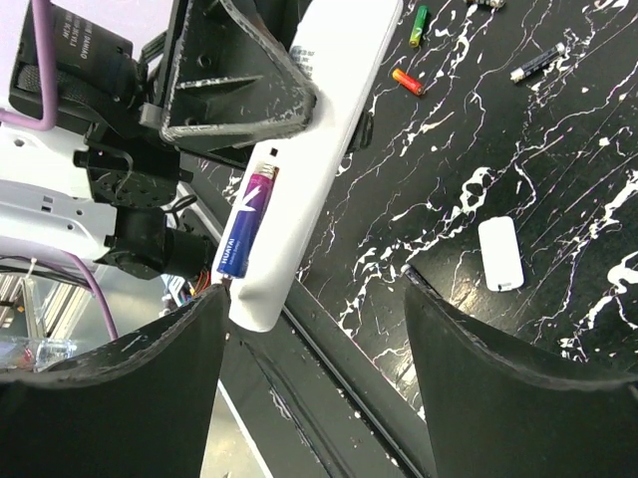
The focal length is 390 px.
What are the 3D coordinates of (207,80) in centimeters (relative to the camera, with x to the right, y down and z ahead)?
(-4.9, -6.9, 16.5)

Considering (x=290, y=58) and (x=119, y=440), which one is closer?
(x=119, y=440)

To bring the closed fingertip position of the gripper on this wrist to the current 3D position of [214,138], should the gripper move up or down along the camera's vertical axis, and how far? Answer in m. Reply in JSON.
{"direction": "up", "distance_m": 0.063}

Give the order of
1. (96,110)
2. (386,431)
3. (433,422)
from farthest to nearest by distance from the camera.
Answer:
(386,431), (96,110), (433,422)

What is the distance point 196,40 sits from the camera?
0.580 ft

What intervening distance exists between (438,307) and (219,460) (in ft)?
1.427

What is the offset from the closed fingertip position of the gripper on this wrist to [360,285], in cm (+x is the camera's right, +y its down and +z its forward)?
(3.9, 2.3, 24.2)

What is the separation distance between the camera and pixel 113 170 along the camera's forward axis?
28.7 cm

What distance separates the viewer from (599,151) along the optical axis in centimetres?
28.8

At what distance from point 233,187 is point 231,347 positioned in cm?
22.6

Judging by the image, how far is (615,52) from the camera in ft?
0.979

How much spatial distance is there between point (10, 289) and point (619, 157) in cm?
141.8

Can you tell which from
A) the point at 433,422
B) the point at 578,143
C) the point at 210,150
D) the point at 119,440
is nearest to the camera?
the point at 119,440

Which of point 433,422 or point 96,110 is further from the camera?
point 96,110

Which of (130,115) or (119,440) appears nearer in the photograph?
(119,440)

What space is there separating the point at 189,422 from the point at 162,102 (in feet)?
0.487

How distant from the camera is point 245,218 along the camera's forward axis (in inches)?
6.19

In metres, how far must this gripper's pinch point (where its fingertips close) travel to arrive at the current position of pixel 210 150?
0.089

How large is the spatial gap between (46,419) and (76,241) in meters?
0.418

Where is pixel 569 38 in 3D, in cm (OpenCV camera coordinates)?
(20.6, -17.1, 32.2)

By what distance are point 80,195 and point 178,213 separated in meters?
0.313

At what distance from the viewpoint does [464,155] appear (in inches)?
14.01

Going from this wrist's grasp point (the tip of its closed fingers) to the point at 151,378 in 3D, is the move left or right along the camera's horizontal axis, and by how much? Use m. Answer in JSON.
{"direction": "left", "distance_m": 0.033}

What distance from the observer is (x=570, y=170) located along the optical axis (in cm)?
29.8

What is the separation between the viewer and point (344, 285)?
403mm

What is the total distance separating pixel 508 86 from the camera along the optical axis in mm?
345

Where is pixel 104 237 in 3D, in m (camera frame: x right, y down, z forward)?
(-0.235, -0.006, 0.416)
